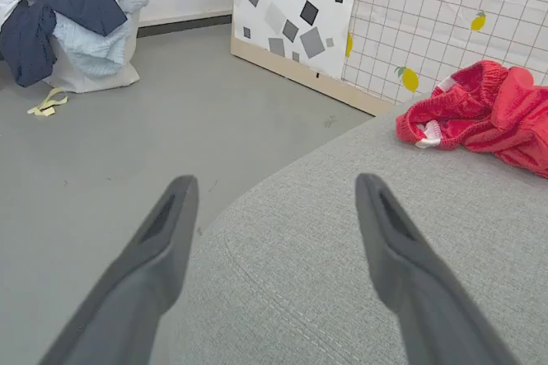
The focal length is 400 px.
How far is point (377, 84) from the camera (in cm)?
125.8
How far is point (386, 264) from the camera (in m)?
0.09
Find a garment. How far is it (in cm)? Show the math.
Location: (530, 123)
Edge pixels: (513, 165), (534, 84)
Span in pixels = sqrt((534 - 513)**2 + (165 - 84)**2) = 84 px
Physical span ~ 8.2 cm
Depth = focal length * physical span / span in pixels = 400 * 8.2 / 84 = 39.0 cm
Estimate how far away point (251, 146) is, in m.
1.14
